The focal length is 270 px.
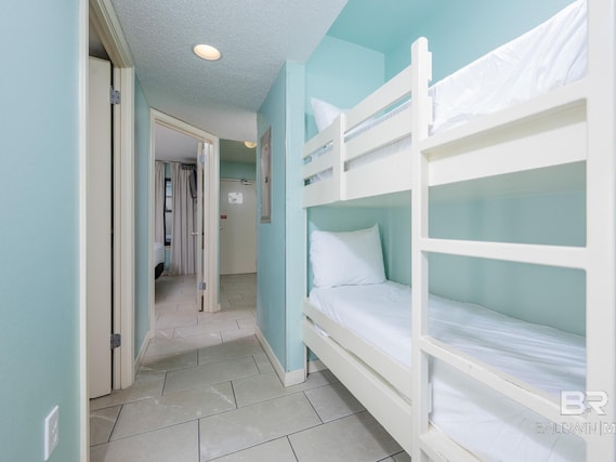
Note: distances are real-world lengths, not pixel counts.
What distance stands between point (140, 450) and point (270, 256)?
1.31 meters

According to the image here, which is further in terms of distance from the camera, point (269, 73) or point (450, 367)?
point (269, 73)

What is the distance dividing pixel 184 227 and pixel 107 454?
5.06m

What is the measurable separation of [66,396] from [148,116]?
2.23 meters

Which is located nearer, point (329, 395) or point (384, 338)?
point (384, 338)

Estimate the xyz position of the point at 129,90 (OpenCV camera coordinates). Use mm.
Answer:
(-1136, -901, 1813)

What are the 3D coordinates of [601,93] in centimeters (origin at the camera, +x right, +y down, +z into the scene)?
(48, -23, 42)

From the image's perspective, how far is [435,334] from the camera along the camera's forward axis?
38.9 inches

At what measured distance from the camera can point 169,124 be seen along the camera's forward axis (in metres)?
2.73

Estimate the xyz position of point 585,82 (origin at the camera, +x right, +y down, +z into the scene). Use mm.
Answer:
(474, -253, 439)

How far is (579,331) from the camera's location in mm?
1064

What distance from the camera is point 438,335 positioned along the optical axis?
3.19 ft

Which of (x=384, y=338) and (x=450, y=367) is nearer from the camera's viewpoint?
(x=450, y=367)

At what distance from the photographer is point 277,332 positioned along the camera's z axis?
202 cm

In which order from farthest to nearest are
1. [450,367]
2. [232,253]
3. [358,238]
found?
1. [232,253]
2. [358,238]
3. [450,367]

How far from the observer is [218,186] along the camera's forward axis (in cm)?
334

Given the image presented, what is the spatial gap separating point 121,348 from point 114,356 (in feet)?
0.18

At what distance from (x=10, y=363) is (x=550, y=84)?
1.39m

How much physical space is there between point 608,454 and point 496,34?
1903 millimetres

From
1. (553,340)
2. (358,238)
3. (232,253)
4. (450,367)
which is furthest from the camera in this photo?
(232,253)

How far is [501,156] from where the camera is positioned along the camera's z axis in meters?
0.62

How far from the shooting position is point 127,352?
72.2 inches
